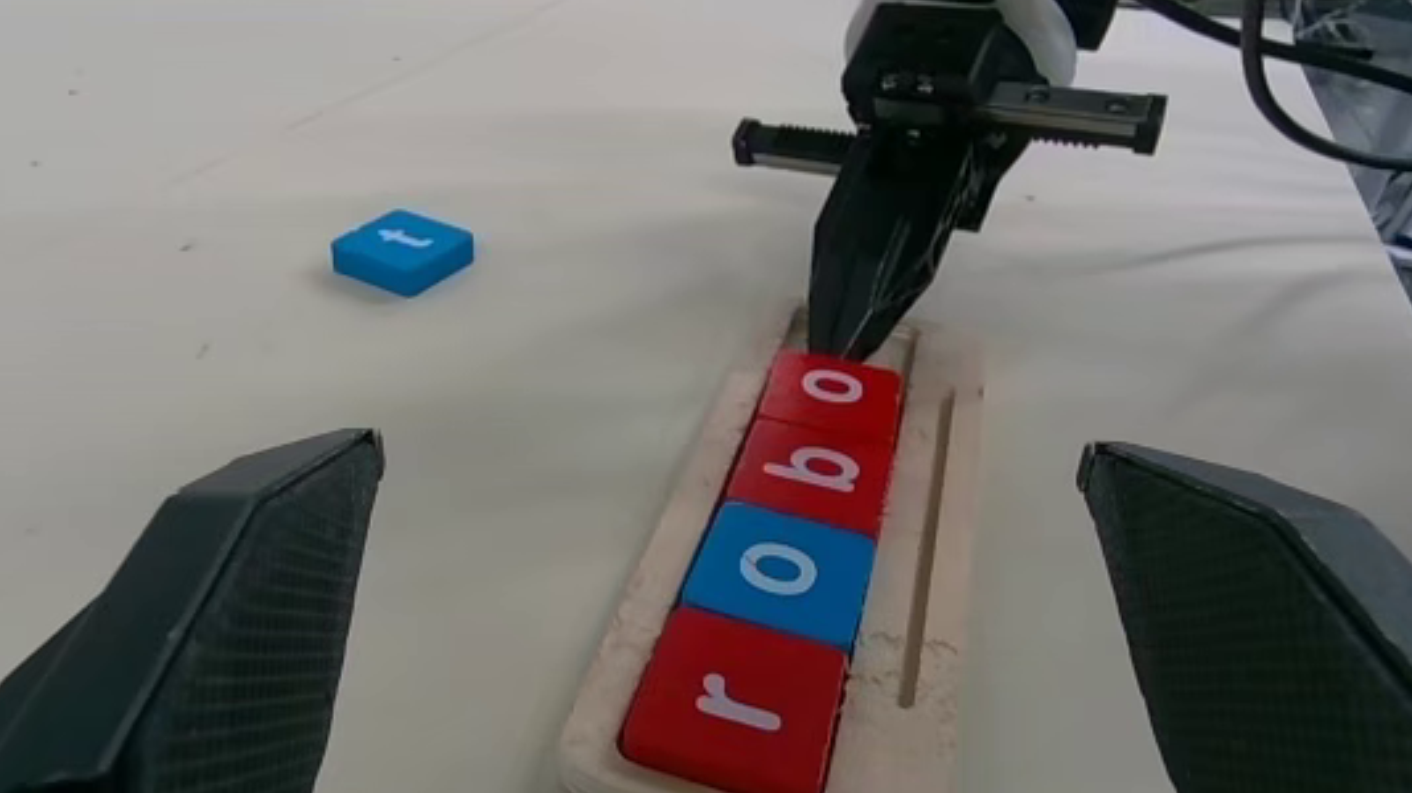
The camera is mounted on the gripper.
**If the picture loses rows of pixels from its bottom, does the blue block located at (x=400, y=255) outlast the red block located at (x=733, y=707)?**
Yes

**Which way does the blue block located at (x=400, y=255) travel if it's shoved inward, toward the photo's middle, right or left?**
Right

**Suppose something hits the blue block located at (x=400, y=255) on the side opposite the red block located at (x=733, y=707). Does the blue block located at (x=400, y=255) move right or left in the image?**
Right

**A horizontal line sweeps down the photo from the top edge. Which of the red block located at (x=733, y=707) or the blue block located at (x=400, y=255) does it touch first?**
The blue block

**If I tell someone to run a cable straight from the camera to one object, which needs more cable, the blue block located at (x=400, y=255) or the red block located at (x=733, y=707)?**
The blue block

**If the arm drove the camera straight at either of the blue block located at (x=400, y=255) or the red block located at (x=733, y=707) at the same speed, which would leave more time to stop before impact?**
The blue block

